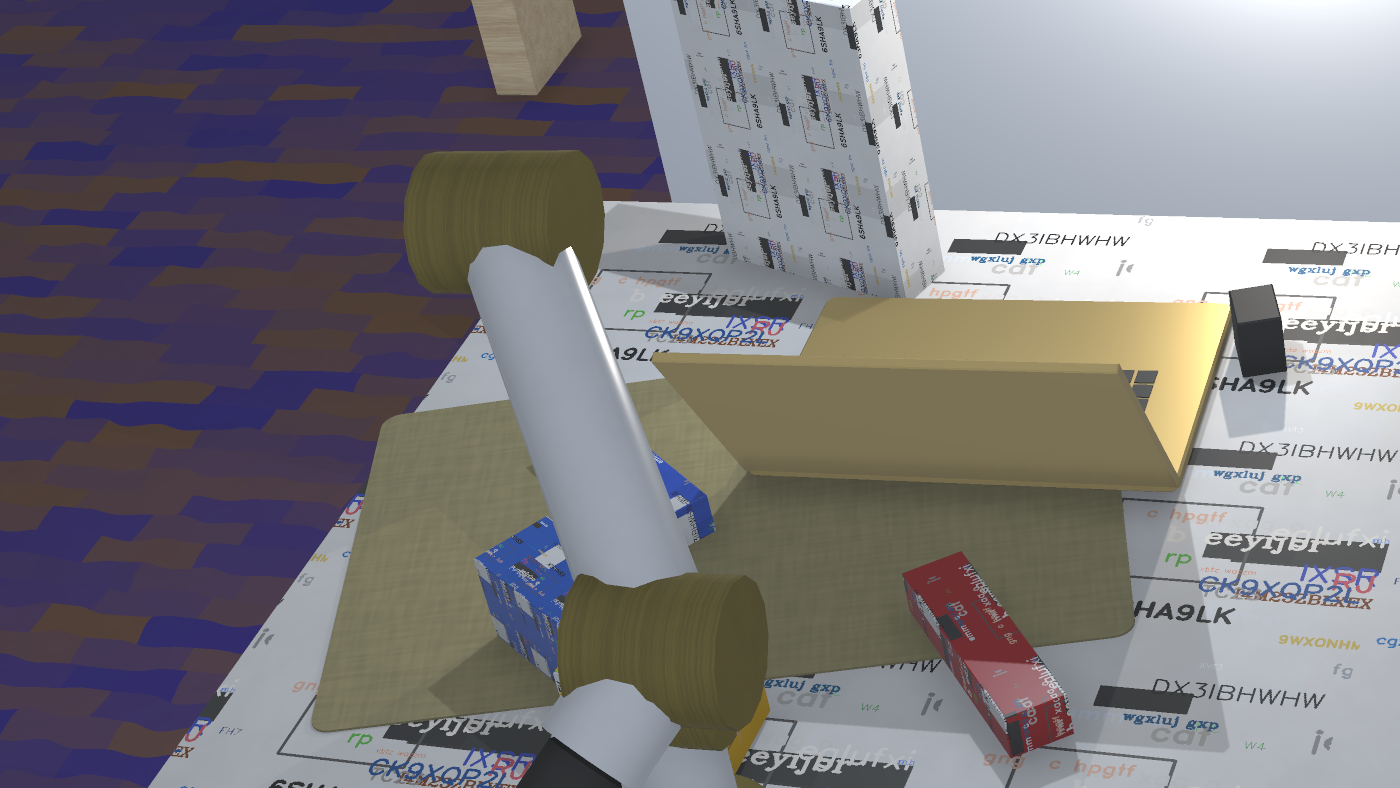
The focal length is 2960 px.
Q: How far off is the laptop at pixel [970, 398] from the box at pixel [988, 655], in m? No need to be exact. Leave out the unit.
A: 0.2
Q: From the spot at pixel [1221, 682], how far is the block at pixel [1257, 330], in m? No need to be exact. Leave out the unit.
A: 0.4
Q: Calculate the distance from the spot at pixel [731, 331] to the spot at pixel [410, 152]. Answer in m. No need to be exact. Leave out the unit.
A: 1.7
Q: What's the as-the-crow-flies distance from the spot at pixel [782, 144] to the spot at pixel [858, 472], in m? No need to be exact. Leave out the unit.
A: 0.3
